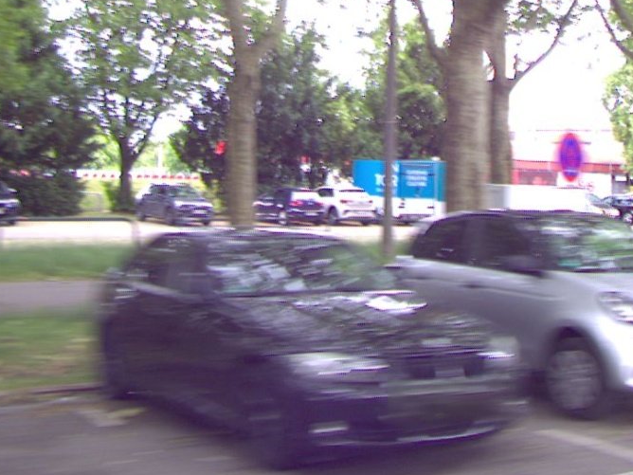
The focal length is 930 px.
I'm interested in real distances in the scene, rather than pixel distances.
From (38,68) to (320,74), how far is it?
12813 millimetres

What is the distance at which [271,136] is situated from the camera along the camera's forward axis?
1616 inches

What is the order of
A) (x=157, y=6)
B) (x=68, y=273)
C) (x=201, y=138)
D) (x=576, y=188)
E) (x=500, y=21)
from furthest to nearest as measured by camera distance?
(x=201, y=138) > (x=157, y=6) > (x=500, y=21) > (x=68, y=273) > (x=576, y=188)

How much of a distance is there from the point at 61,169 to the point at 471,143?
2707cm

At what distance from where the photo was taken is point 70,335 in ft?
33.8

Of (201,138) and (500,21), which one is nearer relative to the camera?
(500,21)

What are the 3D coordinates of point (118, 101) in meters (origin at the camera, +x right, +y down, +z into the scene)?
(-8.03, -5.32, 37.68)

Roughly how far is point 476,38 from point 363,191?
83.6ft

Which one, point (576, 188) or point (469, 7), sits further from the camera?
point (469, 7)

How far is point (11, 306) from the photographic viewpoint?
1133cm

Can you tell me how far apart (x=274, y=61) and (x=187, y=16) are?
170 inches

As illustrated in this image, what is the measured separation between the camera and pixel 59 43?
1555 inches

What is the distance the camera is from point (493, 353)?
5.88 m

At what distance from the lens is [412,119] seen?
44422 millimetres

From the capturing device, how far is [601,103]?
58.8m

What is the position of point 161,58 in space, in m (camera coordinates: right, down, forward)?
(-6.27, -6.97, 37.31)

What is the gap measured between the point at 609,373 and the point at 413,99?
38.4 m

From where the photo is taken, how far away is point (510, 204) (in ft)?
48.5

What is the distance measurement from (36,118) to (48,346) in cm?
2623

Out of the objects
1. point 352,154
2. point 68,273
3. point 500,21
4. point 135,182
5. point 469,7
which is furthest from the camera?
point 135,182

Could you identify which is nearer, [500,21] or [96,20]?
[500,21]

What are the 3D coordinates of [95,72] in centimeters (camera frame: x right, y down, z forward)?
(-886, -636, 3701)

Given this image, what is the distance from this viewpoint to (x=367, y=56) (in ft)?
151
